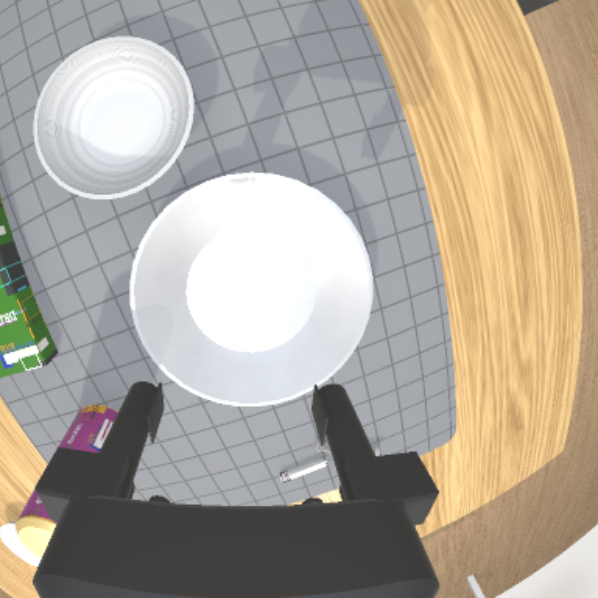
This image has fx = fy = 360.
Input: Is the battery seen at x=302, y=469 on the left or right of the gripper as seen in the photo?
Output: Right
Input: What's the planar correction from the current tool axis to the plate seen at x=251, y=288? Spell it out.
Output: Right: one centimetre, then up: one centimetre
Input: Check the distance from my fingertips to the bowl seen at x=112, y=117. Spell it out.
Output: Twenty centimetres
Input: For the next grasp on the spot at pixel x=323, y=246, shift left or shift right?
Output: Right
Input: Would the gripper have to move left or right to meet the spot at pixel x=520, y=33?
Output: Right
